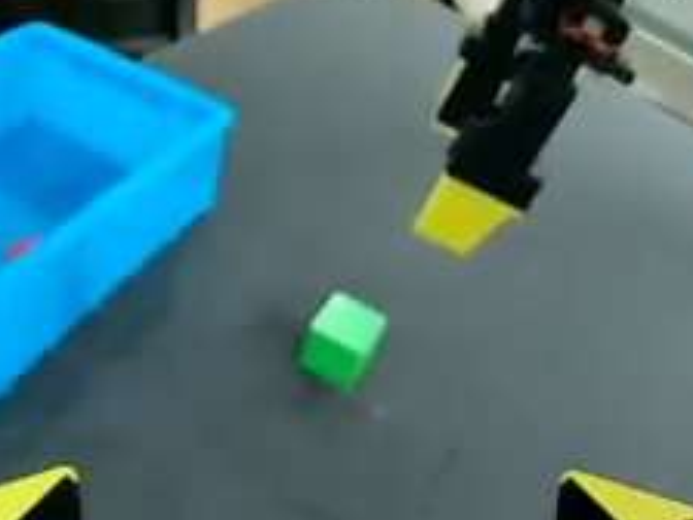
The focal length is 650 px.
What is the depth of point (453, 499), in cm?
28.9
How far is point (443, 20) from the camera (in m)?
0.780
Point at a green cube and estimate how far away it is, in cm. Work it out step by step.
Position in the image: (341, 342)
Opposite edges: (321, 379), (364, 303)
Size in the image = sqrt((364 - 321)**2 + (379 - 303)**2) = 87 px
Real size ~ 4.4 cm
Distance from the camera = focal length * real size / size in the image = 650 * 4.4 / 87 = 32.9 cm
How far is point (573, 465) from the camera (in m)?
0.318
